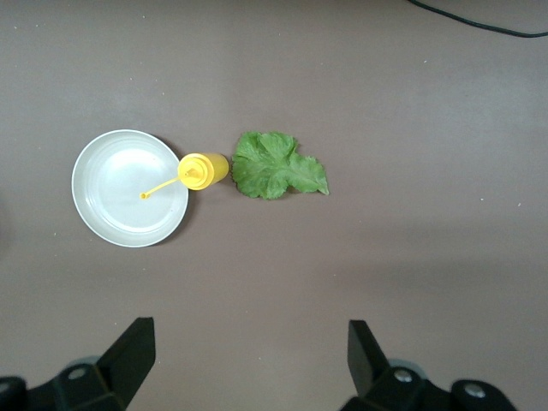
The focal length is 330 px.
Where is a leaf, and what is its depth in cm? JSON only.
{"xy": [267, 163], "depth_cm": 55.2}
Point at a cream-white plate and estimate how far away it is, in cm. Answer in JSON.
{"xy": [124, 163], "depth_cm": 56.4}
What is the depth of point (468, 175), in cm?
55.6
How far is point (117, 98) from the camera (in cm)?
55.3
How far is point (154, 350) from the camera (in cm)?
14.9
